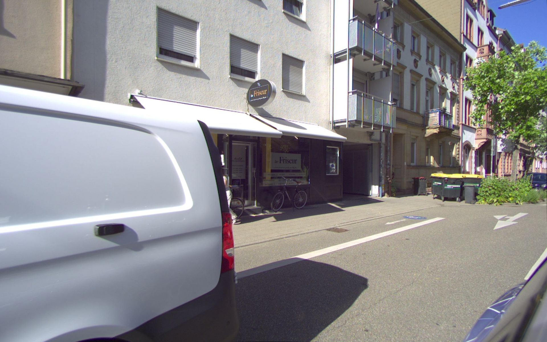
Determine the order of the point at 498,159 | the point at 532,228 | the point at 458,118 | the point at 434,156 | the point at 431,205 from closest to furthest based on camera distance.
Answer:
the point at 532,228 → the point at 431,205 → the point at 434,156 → the point at 458,118 → the point at 498,159

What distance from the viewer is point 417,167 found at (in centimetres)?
1765

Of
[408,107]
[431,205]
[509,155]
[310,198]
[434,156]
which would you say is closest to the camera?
[310,198]

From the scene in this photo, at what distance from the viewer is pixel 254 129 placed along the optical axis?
710 centimetres

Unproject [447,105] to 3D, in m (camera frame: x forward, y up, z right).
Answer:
(20.91, 4.43, 13.11)

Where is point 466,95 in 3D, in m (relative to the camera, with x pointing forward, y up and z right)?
(23.51, 5.78, 16.34)

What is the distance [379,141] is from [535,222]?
743cm

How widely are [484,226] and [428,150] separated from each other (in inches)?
479

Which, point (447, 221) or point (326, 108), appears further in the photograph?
point (326, 108)

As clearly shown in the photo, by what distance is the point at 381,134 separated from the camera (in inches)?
584

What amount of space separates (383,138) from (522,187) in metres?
6.84

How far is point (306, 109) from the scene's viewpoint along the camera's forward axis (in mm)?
11144

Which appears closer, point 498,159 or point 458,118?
point 458,118

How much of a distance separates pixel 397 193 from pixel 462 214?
234 inches

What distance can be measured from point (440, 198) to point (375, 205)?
212 inches

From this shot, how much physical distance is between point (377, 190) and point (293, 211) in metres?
7.17

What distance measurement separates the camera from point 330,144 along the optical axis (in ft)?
39.9

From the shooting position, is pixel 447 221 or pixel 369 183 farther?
pixel 369 183

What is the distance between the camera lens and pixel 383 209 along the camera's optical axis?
35.8ft

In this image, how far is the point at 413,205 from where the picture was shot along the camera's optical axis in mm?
12193

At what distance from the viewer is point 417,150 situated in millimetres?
18048

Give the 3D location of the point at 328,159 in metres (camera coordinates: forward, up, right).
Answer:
(12.31, 0.35, 2.56)

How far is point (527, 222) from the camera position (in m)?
8.21
